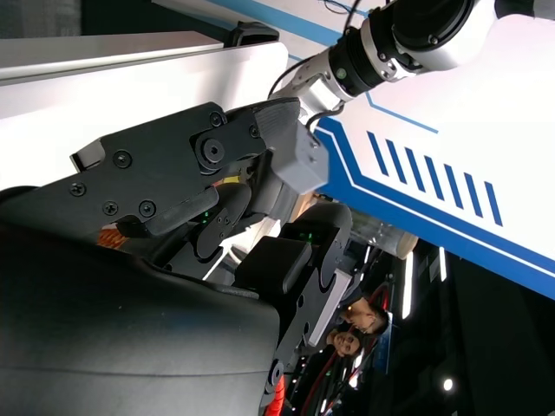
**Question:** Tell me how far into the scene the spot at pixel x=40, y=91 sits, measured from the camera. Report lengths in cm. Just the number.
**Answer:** 21.0

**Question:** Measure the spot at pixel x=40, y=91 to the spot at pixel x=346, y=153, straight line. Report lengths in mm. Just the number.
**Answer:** 1113

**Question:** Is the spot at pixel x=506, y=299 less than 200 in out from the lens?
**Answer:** yes

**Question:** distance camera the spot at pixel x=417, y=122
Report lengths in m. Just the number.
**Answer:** 1.089

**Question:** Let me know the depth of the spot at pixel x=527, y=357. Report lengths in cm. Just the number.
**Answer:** 264.6

